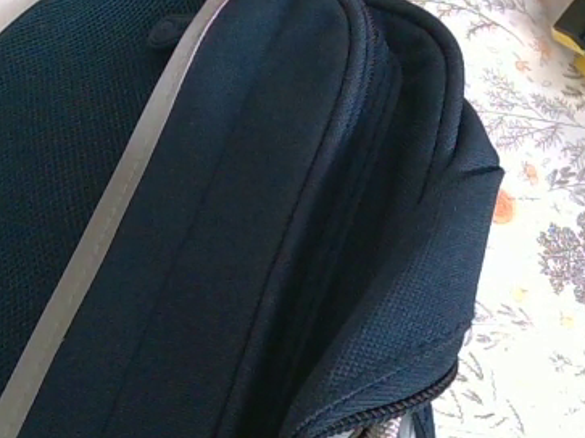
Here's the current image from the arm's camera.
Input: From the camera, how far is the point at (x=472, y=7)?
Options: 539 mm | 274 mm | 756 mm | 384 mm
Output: 539 mm
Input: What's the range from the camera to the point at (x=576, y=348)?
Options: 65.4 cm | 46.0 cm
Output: 46.0 cm
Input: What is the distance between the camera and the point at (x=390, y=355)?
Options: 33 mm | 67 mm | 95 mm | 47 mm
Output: 95 mm
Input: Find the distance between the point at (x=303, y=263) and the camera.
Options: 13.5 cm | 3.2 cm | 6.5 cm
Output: 13.5 cm
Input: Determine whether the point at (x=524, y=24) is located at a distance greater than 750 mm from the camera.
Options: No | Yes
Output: No
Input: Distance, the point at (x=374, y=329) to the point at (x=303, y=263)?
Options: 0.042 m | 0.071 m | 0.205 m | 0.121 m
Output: 0.042 m
